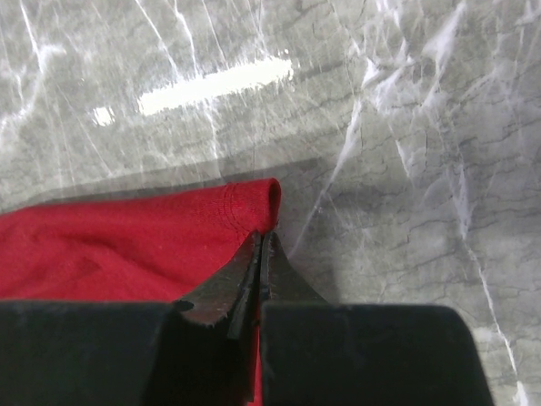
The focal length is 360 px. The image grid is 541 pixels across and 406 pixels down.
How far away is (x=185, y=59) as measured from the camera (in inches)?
6.33

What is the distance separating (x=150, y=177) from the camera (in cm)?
19.6

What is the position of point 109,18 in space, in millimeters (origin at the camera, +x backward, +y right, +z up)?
(-167, -76, 87)

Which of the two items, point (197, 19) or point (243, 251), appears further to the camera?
point (197, 19)

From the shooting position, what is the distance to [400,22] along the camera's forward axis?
12.5cm

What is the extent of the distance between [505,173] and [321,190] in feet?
0.24

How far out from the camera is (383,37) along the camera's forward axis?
0.13m

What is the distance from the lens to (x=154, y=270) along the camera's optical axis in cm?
21.1

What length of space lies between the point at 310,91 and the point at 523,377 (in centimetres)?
16.1

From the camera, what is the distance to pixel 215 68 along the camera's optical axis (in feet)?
0.52

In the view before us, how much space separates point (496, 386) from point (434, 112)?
0.444ft

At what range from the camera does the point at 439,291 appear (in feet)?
0.53

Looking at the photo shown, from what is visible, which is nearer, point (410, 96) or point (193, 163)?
point (410, 96)

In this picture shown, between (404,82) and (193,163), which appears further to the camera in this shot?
(193,163)

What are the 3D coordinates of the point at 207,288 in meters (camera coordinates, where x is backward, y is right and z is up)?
(-0.089, -0.015, -0.021)

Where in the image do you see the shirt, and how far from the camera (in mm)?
(115, 243), 215 mm

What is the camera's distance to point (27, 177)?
0.24 metres

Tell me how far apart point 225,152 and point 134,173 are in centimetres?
6.1
